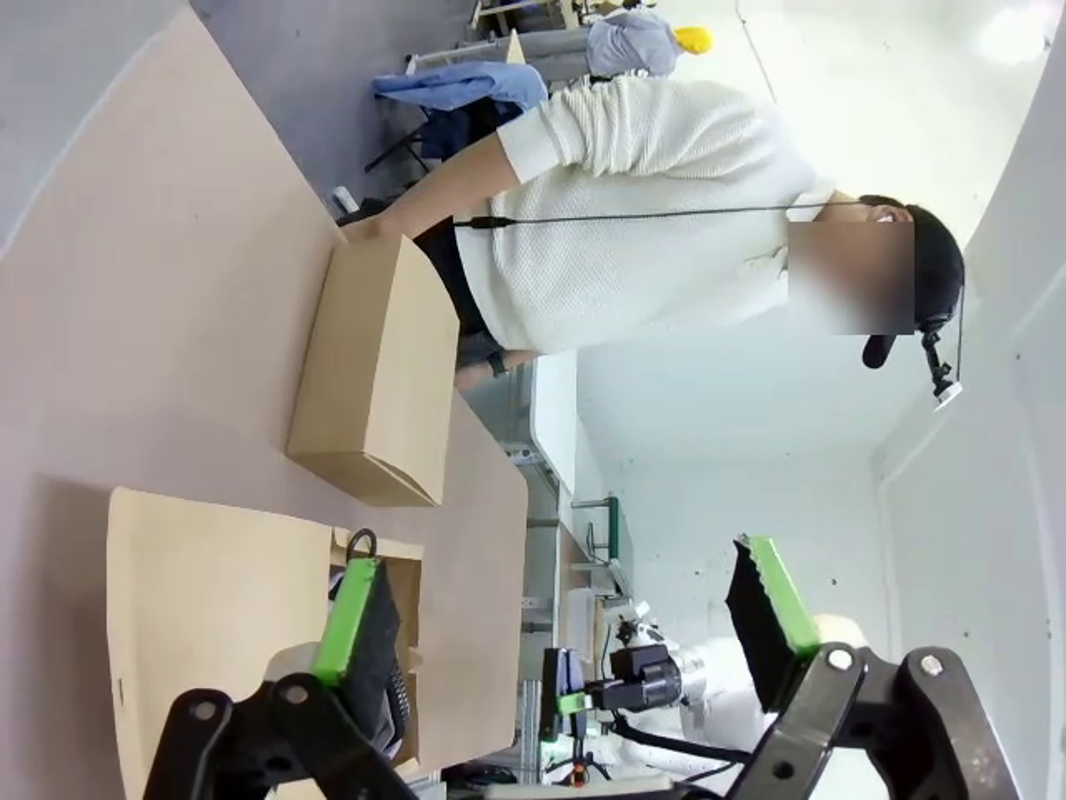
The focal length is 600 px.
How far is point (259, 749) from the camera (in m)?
0.09
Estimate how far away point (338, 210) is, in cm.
204.7
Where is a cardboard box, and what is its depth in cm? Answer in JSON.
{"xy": [372, 415], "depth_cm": 52.4}
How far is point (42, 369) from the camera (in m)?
0.28
